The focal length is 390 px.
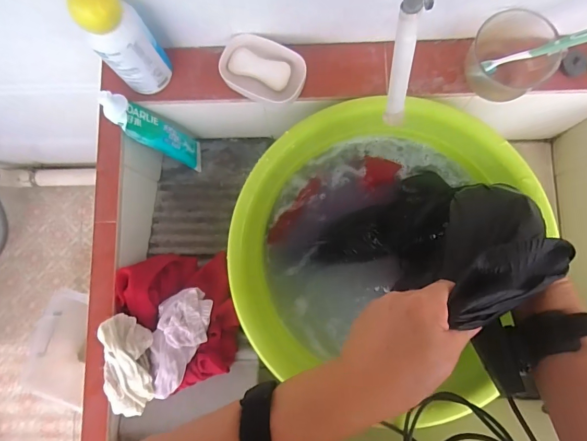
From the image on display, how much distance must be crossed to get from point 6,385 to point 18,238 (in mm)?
444

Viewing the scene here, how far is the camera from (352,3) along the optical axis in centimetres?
52.7

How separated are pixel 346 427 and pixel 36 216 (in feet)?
4.312

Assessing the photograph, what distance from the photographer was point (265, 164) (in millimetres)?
532

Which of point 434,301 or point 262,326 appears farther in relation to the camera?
point 262,326

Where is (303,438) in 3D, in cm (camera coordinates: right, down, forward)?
(0.7, 14.8, 26.4)

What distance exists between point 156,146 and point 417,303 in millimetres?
467

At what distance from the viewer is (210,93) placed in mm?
557

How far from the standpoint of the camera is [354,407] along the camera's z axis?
0.264m

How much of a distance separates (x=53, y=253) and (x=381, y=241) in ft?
3.640

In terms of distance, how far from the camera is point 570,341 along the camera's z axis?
1.067 ft

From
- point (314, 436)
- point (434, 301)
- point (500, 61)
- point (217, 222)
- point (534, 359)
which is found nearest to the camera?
point (314, 436)

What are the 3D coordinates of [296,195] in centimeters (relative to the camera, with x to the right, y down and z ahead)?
(0.5, -3.8, 59.4)

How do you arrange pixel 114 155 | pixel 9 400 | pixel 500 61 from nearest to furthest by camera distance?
pixel 500 61 → pixel 114 155 → pixel 9 400

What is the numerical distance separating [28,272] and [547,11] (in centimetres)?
144.2

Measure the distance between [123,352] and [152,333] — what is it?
0.040 meters

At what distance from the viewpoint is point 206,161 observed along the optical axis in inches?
26.79

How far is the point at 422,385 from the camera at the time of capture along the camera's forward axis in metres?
0.270

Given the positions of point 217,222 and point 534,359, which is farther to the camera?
point 217,222

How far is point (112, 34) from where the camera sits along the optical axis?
44.5 centimetres

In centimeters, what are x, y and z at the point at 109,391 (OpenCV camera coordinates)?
(-22.7, 21.2, 48.6)

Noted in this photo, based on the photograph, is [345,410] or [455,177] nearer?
[345,410]

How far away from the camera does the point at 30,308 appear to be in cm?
123.6
